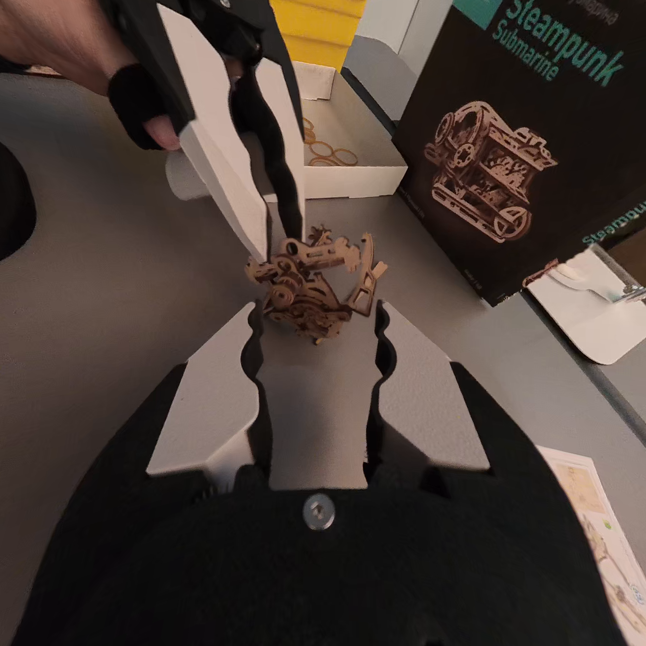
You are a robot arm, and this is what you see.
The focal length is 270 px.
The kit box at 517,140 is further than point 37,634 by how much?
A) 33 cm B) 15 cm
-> B
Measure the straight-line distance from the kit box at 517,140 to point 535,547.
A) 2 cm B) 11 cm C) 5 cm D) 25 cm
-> D
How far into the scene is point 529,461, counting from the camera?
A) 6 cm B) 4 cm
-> A
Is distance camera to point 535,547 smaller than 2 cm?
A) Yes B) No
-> B
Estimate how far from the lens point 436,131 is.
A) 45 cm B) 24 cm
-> B
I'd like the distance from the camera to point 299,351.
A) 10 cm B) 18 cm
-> B
